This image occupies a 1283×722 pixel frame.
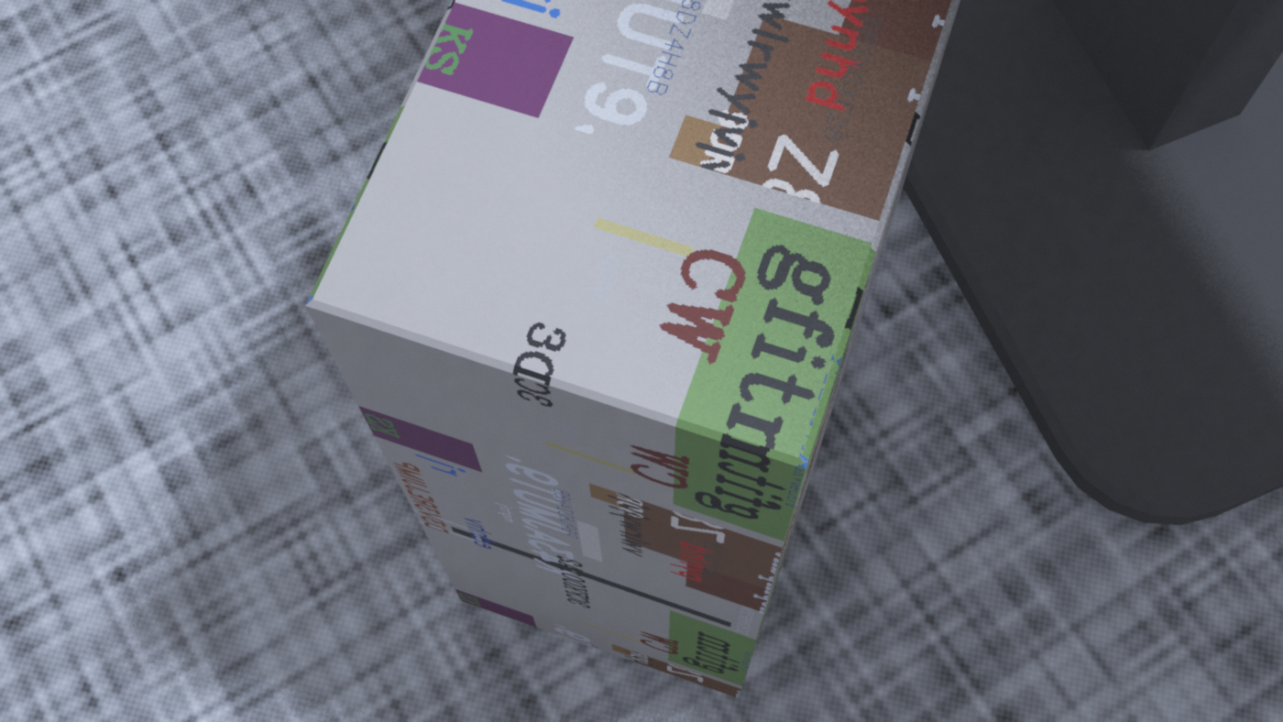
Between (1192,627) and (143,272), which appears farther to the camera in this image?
(143,272)

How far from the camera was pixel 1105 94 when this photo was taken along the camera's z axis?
359mm

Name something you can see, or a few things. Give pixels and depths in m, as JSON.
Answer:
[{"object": "box", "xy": [626, 297], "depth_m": 0.179}]

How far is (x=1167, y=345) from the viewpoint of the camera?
33.4 centimetres

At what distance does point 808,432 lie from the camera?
0.172 meters

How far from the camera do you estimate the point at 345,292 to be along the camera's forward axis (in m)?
0.180

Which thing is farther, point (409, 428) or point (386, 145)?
point (409, 428)

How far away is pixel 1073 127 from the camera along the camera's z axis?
35.5 centimetres

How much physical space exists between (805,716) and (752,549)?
0.382 ft

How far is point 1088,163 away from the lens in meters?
0.351

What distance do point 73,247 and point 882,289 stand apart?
193 millimetres

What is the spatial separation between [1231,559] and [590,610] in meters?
0.144

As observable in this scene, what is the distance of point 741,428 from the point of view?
173 mm

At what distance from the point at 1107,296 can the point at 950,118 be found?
0.057 metres

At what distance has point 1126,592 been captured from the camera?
322mm

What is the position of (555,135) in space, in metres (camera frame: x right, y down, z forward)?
(-0.011, -0.028, 0.188)

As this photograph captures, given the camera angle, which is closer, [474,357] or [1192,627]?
[474,357]

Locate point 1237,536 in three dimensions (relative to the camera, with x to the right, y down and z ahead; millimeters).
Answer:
(131, 38, 327)
